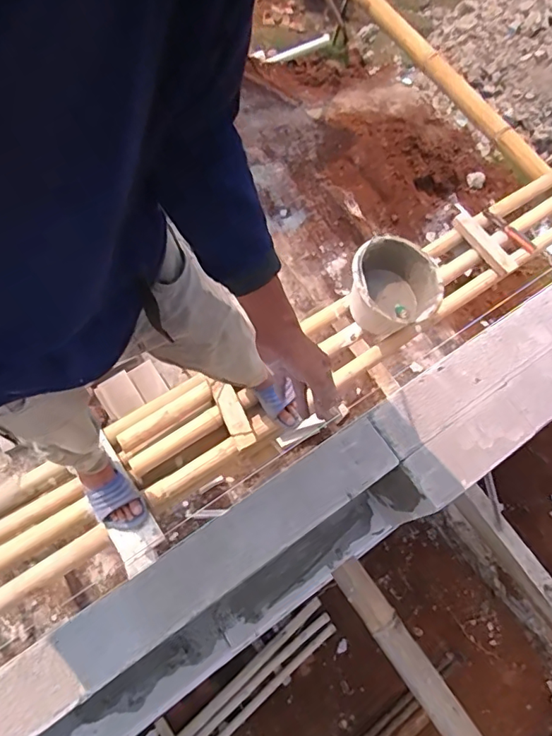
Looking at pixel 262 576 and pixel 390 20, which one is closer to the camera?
pixel 262 576

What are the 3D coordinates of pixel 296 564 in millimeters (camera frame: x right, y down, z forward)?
(31, 294, 761)

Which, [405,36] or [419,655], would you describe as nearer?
[419,655]

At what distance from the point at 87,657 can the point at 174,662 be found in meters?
0.21

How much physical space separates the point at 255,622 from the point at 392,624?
0.80m

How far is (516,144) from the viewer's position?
6.456ft

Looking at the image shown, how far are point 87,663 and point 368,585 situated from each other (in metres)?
1.05

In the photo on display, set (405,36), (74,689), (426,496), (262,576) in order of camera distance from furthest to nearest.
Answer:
(405,36) → (262,576) → (426,496) → (74,689)

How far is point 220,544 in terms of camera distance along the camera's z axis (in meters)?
0.59

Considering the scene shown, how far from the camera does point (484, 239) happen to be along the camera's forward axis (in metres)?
1.75

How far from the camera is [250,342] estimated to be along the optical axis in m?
0.90

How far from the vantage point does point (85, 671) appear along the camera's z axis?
528 millimetres

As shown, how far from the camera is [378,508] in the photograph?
2.624ft

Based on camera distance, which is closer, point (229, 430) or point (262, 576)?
point (262, 576)

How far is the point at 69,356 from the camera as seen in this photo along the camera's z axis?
514 mm

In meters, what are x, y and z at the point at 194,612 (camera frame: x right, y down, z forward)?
(-0.090, 0.271, 0.563)

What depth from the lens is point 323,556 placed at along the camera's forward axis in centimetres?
76.8

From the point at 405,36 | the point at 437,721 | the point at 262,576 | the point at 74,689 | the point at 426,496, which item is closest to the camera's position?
the point at 74,689

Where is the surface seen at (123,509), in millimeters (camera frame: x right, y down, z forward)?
(-404, 374, 1339)

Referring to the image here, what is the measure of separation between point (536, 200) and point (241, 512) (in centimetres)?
180.4

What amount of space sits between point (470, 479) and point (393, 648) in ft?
3.10

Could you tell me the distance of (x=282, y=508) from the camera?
610mm

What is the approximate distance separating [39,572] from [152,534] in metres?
0.29
